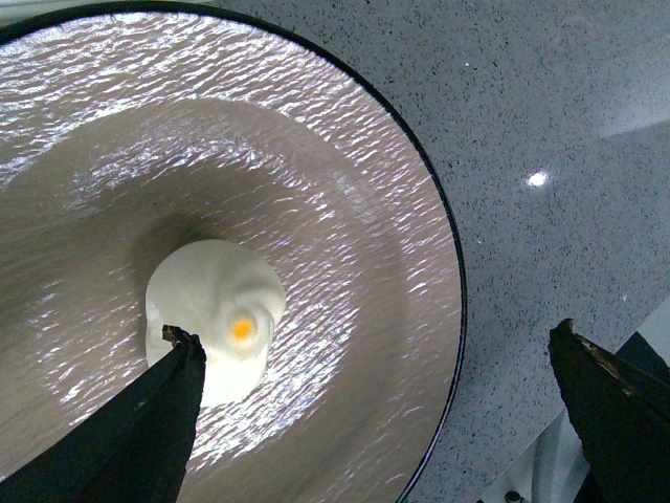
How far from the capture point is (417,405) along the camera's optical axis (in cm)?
19.3

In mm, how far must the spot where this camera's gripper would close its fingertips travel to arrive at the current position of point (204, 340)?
64

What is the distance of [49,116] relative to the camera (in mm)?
127

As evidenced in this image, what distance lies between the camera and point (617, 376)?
80 mm

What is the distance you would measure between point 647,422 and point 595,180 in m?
0.35

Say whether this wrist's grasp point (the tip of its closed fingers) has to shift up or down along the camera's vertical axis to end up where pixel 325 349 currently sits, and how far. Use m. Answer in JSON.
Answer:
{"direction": "down", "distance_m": 0.023}

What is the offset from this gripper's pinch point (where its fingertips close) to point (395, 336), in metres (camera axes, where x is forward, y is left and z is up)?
(0.096, -0.018, -0.019)

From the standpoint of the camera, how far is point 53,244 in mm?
138

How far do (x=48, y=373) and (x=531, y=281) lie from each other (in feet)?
0.97

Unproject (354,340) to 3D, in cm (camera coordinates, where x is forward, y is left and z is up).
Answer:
(19.5, -0.9, -3.8)

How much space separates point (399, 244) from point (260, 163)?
0.07 metres

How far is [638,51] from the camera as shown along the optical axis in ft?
1.33

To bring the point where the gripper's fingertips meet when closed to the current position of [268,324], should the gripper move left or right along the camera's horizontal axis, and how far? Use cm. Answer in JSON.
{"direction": "left", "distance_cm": 3.4}

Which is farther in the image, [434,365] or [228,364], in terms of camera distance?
[434,365]

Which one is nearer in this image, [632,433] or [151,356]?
[632,433]

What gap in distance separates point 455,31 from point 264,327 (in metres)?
0.24

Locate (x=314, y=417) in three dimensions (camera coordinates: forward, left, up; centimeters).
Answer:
(18.4, 0.9, -7.1)

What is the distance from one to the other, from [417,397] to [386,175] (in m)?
0.10

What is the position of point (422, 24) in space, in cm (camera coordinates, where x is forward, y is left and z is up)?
(26.2, -5.5, 14.7)

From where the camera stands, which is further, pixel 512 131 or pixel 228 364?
pixel 512 131

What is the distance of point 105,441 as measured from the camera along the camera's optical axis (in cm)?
6.5

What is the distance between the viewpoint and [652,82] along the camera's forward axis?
41.6 cm

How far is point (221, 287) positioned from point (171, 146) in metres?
0.06

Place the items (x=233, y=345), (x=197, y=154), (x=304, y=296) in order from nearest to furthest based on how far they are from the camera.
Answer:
(x=233, y=345)
(x=197, y=154)
(x=304, y=296)

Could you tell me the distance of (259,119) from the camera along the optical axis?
0.547 ft

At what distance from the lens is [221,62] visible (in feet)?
0.49

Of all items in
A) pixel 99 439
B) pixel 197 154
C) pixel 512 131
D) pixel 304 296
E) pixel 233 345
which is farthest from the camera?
pixel 512 131
